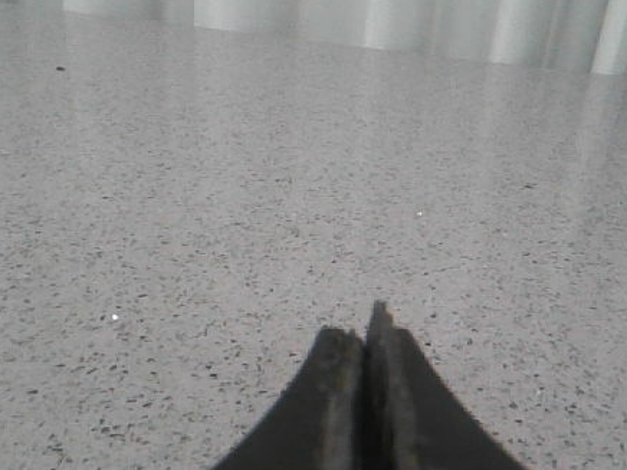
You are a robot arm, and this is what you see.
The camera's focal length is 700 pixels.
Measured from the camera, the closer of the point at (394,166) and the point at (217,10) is the point at (394,166).
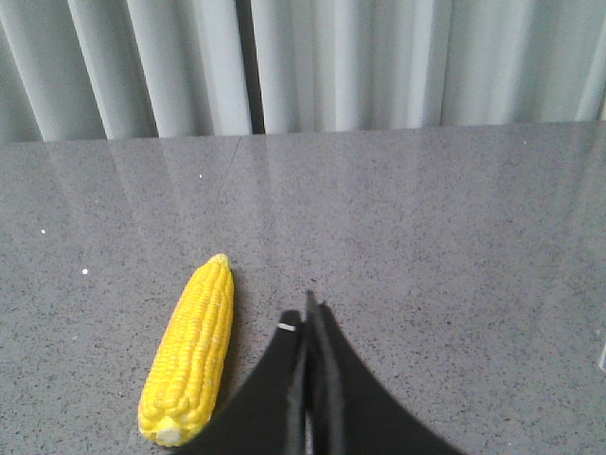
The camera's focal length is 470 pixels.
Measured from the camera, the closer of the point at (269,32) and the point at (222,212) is the point at (222,212).
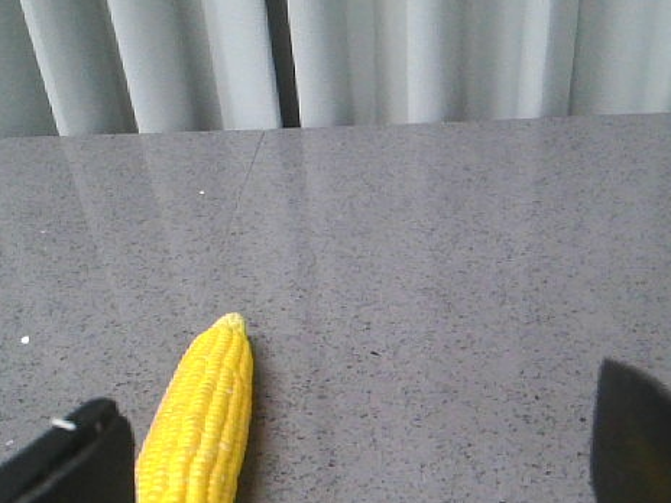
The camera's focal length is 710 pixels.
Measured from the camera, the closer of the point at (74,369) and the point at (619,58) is the point at (74,369).
